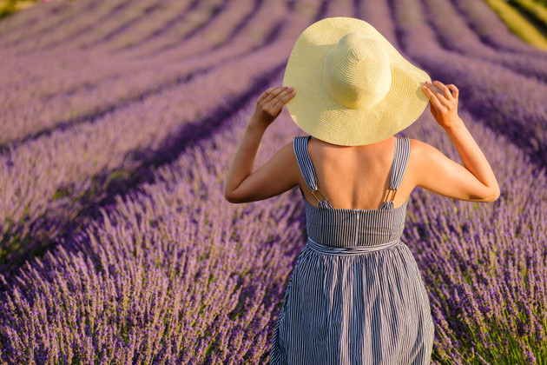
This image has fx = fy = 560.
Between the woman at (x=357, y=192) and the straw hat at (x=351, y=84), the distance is 0.34 m.
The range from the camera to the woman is 1.72 m.
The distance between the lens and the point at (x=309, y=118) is 1.68 m.
